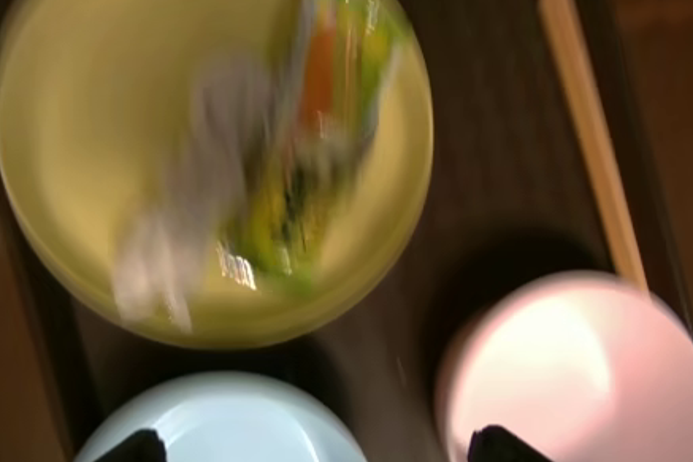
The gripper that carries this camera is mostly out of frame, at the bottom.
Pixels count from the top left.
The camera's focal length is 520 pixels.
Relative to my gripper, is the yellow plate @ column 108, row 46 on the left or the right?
left
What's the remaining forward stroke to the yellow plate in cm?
I'd say 17cm.
